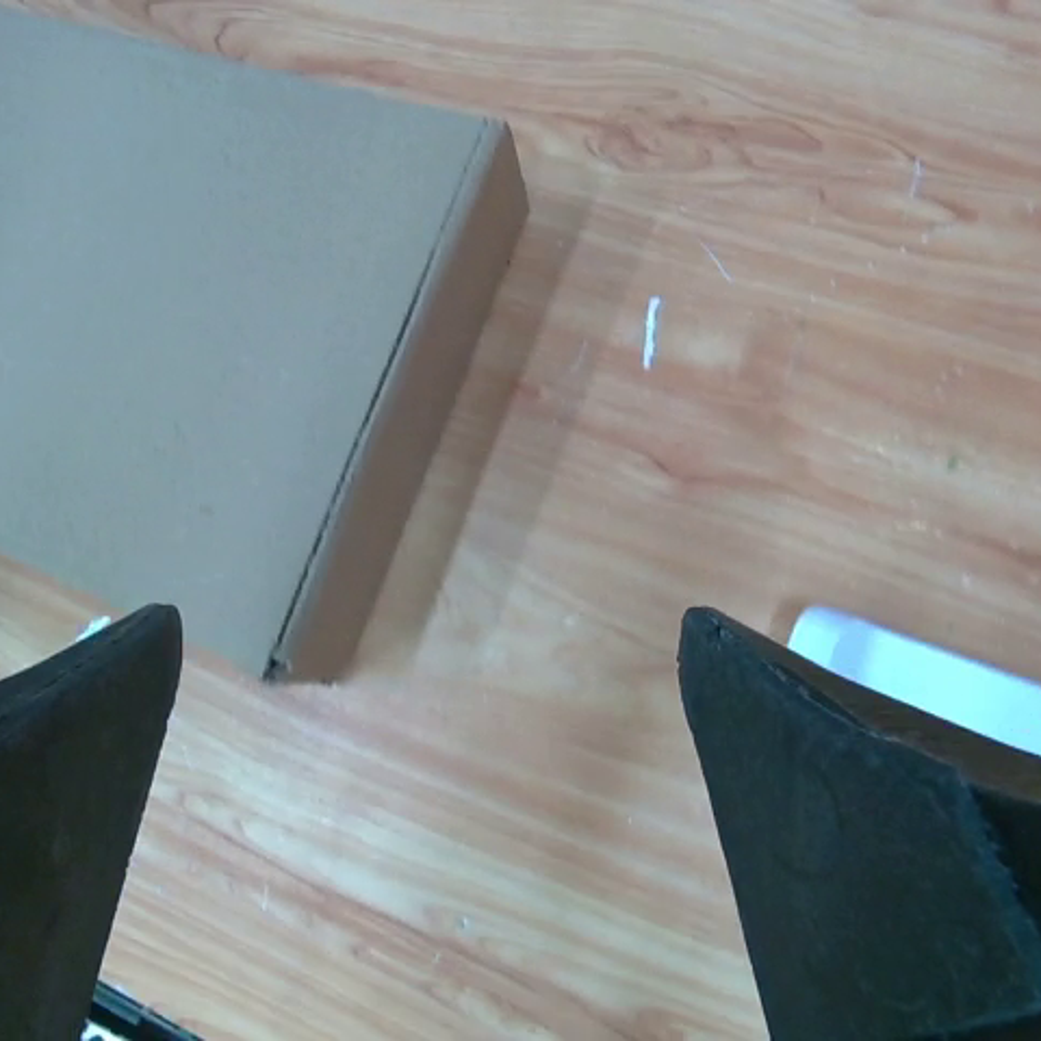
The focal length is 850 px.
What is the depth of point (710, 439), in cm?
29.2
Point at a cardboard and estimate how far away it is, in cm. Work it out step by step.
Pixel: (124, 304)
Endpoints: (14, 555), (212, 58)
Size in pixels = √((212 − 14)² + (555 − 58)²) = 535 px
Physical size ≈ 17.9 cm
Distance = focal length × physical size ÷ size in pixels = 850 × 17.9 ÷ 535 = 28.4 cm
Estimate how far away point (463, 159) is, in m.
0.26
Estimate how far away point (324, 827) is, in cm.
30.1
